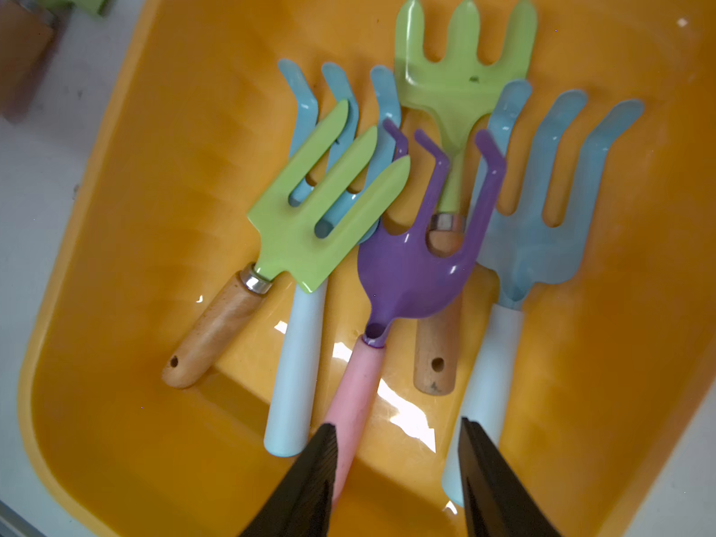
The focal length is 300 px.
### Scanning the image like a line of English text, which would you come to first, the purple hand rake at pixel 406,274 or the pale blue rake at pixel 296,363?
the pale blue rake

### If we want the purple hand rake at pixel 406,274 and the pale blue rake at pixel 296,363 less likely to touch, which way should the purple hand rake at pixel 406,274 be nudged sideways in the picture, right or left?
right

